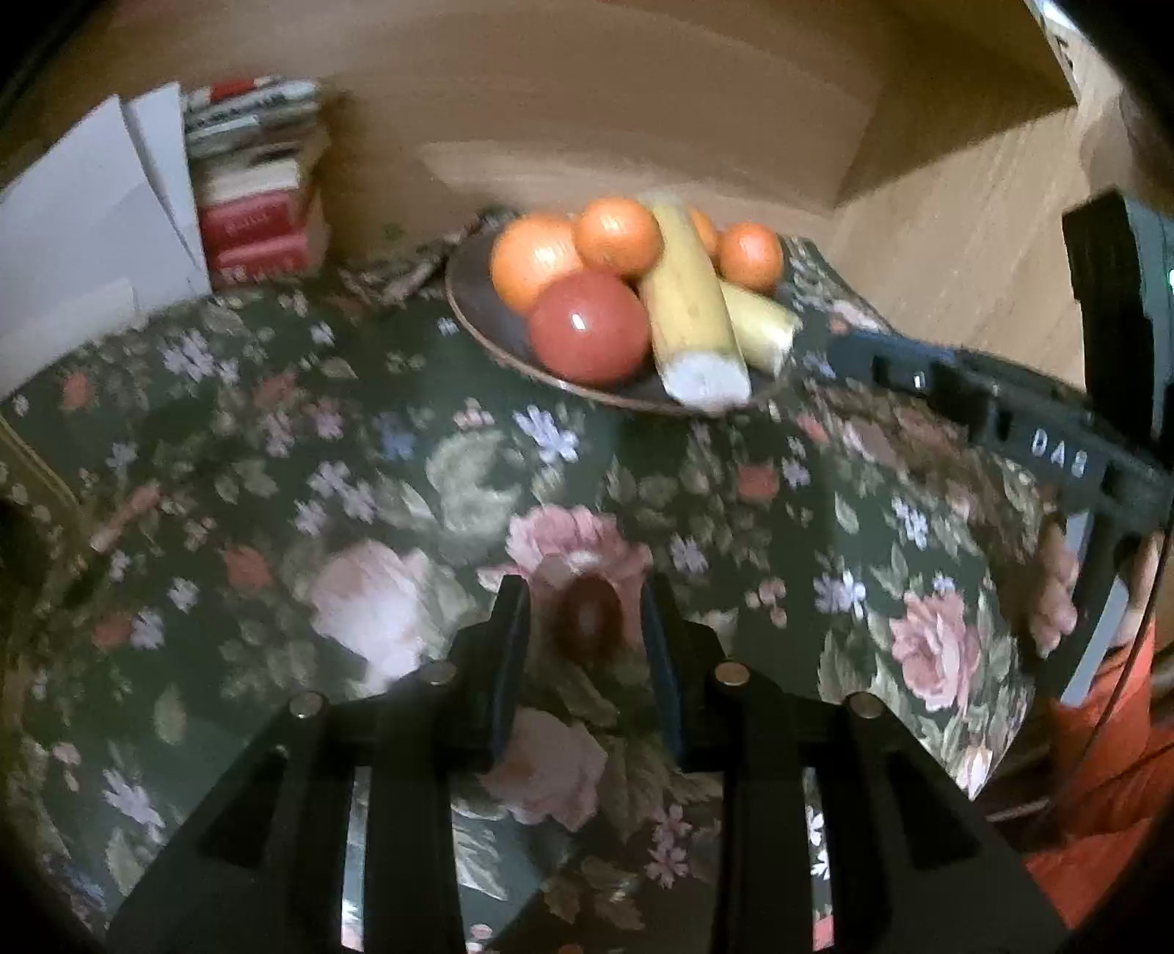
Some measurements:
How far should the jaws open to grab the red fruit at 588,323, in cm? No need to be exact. about 4 cm
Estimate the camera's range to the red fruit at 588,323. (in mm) about 154 mm
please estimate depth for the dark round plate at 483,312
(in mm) about 200 mm
